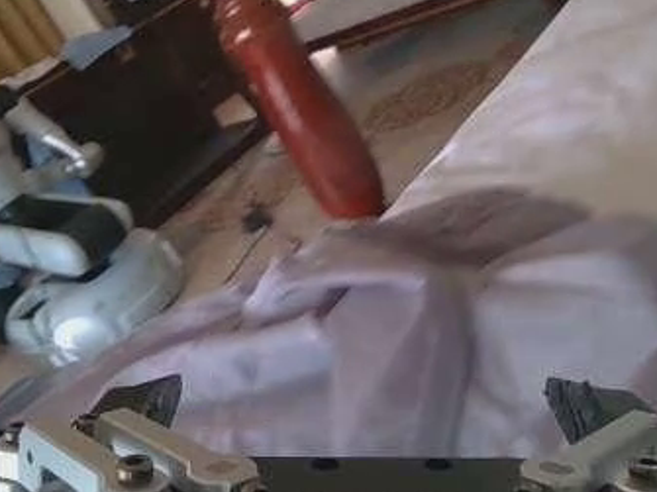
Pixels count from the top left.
Operator: Is the surface at (x=261, y=149) at a shallower depth than the surface at (x=538, y=342)?
Robot: No
Operator: What's the depth to the surface at (x=95, y=18)? Answer in a sentence.
Robot: I'd estimate 4.74 m.
Operator: The surface at (x=191, y=171) and the surface at (x=508, y=361): which is further from the camera? Tell me briefly.
Robot: Looks like the surface at (x=191, y=171).
Operator: is the surface at (x=124, y=28) behind the surface at (x=650, y=302) depth-wise
Robot: Yes
Operator: Please give distance of the surface at (x=95, y=18) from the surface at (x=124, y=28). Tell me briefly.
Robot: Somewhere around 1.51 m.
Operator: How far would I have to move to get from the surface at (x=261, y=149) to the surface at (x=538, y=342) in a straight line? Answer in a sentence.
Robot: I'd say 3.43 m.
